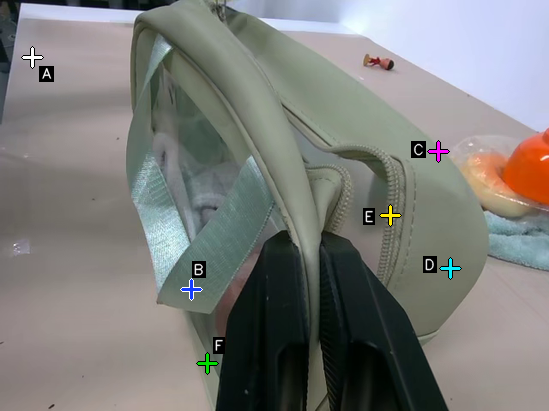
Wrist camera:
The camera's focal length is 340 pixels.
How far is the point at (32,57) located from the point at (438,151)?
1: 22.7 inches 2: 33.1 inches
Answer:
1
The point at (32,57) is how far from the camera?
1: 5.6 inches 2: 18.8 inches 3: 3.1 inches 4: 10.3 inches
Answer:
2
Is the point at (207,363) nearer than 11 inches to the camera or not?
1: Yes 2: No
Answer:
1
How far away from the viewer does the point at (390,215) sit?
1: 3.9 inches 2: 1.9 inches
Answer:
1
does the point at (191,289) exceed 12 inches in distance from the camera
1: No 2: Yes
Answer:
1
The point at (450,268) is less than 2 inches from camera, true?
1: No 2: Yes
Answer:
1
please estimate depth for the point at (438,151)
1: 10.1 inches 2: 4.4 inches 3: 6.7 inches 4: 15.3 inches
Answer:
2
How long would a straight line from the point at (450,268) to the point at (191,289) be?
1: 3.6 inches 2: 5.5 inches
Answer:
1
